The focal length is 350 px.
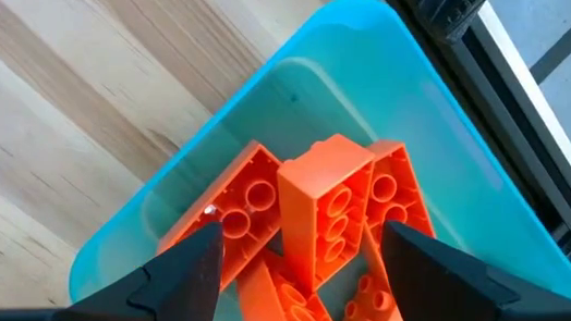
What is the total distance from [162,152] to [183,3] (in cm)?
6.5

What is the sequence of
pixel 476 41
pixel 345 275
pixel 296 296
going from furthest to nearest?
1. pixel 345 275
2. pixel 476 41
3. pixel 296 296

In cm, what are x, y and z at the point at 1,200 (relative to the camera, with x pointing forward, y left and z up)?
(14.5, 12.2, -1.7)

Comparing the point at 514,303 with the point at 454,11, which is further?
the point at 454,11

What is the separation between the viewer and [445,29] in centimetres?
15.7

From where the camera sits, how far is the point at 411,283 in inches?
3.40

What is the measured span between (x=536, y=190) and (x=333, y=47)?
0.14 metres

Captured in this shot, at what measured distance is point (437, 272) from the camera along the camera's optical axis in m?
0.07

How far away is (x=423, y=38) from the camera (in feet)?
0.57

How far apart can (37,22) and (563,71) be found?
150.7 centimetres

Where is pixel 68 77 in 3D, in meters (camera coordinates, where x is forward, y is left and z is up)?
(0.145, 0.091, 0.034)

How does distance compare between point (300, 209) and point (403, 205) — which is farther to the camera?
point (403, 205)

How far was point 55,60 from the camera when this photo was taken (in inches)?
5.60

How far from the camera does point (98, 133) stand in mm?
151

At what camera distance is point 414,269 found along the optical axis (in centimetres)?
8.5

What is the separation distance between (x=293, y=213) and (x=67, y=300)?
0.390 feet

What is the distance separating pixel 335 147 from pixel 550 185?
5.64 inches

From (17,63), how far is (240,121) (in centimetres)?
9.3

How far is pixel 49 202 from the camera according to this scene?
15.1 cm

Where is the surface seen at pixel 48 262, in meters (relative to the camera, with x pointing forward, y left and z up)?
(0.155, 0.108, -0.047)

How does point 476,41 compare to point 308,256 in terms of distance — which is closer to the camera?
point 308,256

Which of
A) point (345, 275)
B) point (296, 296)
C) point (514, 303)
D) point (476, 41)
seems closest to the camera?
point (514, 303)

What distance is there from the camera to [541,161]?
197mm
